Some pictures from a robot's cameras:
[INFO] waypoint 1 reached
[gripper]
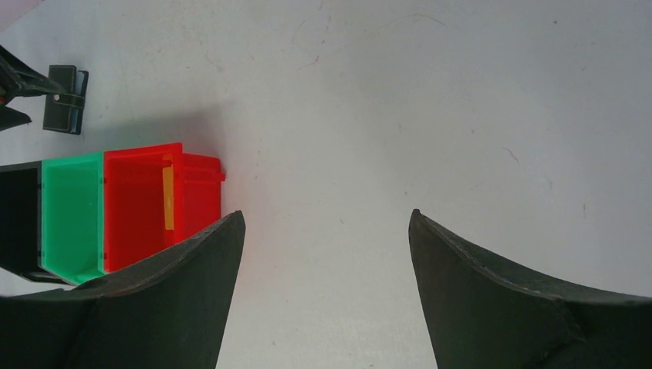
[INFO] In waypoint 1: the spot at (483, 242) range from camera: 31.0cm.
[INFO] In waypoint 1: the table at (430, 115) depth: 33.1cm.
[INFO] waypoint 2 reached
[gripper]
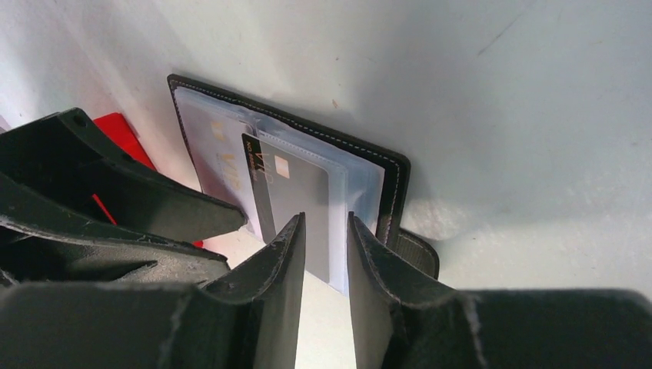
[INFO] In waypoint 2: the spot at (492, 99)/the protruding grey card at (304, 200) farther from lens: The protruding grey card at (304, 200).
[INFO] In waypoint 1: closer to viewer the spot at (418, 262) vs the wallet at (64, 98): The spot at (418, 262).
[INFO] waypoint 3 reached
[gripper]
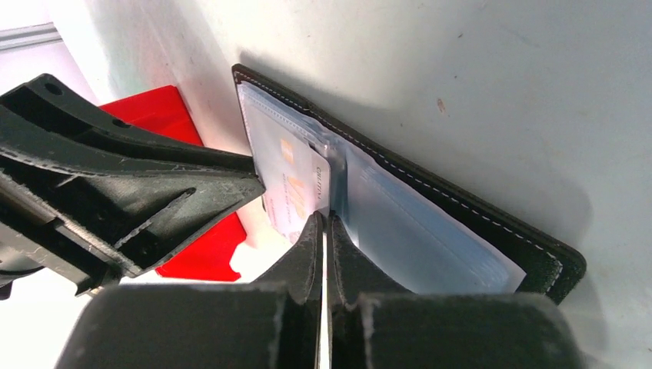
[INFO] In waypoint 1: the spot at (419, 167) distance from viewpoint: 33.3cm.
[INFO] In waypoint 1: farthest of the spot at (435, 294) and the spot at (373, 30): The spot at (373, 30).
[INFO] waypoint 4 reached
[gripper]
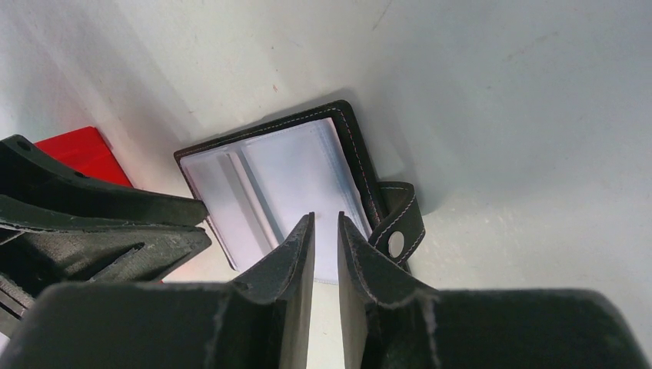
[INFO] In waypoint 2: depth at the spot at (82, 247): 15.5cm.
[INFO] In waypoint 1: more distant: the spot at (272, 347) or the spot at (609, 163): The spot at (272, 347).
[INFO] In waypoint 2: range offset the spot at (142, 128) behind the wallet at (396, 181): 14.1cm.
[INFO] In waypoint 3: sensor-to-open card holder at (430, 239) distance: 10.6cm.
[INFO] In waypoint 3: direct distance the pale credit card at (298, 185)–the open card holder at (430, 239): 6.7cm.
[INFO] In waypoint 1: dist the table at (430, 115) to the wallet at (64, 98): 55.2cm.
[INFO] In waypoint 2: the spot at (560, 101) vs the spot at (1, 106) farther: The spot at (1, 106).
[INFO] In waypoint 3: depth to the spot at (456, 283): 10.5cm.
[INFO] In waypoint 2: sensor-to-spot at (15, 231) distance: 14.3cm.
